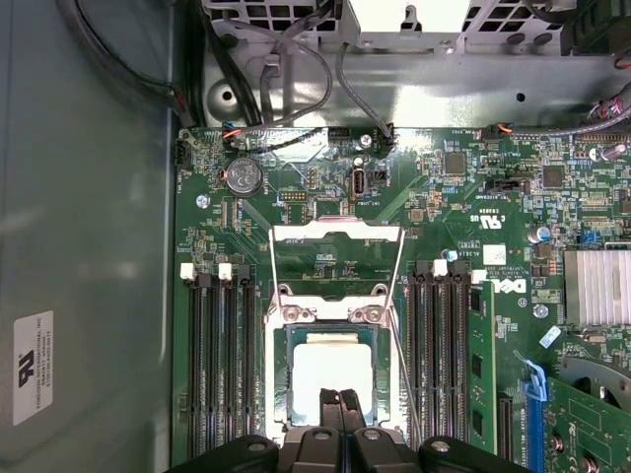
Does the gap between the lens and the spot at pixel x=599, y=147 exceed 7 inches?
yes

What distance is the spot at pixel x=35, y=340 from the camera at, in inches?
approx. 4.6 inches

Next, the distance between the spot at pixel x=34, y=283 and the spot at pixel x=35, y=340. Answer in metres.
approx. 0.017 metres

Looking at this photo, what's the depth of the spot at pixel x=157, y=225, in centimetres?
approx. 20.9 centimetres

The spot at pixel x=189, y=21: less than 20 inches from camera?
yes

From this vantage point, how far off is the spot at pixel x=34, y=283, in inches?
approx. 4.6 inches

